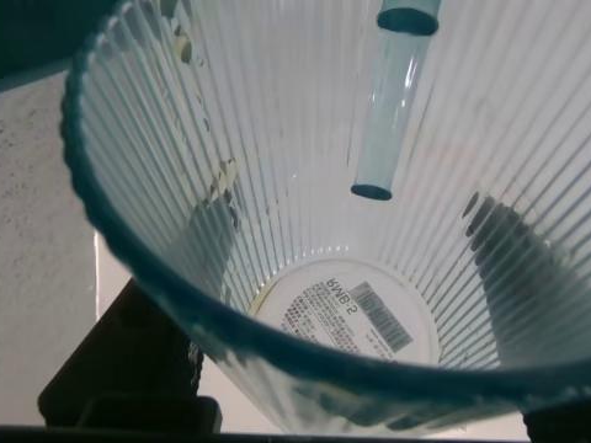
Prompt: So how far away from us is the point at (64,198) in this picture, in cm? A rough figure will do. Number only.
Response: 36

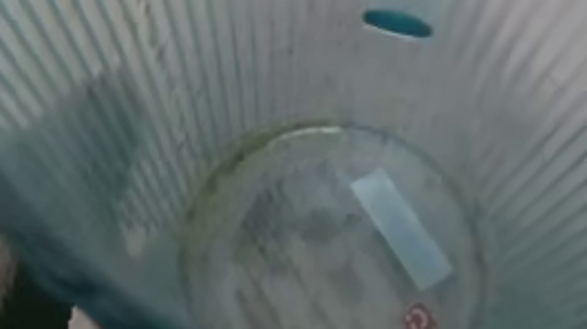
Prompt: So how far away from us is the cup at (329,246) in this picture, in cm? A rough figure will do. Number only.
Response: 15

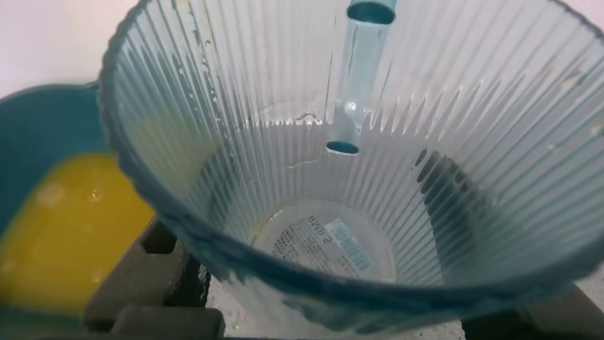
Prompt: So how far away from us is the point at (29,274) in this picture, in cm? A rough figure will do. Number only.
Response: 28

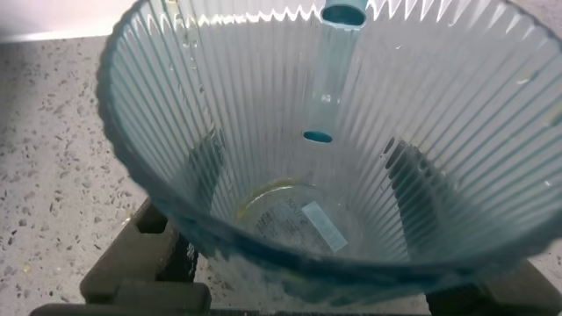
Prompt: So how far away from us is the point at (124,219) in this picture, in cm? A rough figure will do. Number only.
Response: 15

